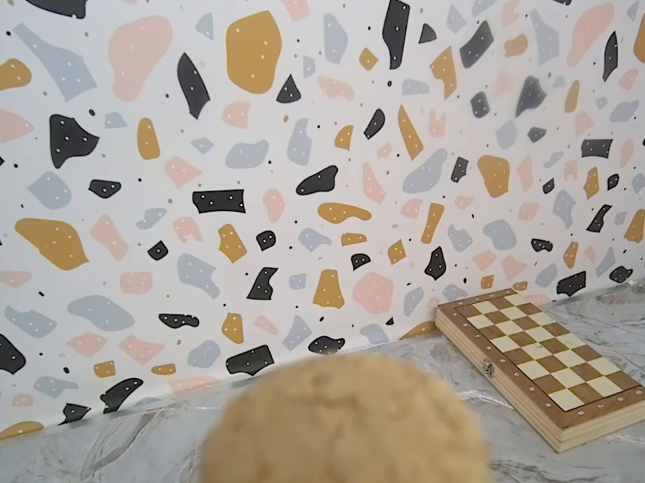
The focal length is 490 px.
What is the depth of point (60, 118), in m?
0.43
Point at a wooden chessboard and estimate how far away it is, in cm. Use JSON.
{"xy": [570, 391], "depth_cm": 51.1}
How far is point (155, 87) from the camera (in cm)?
44.3
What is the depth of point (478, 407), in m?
0.54
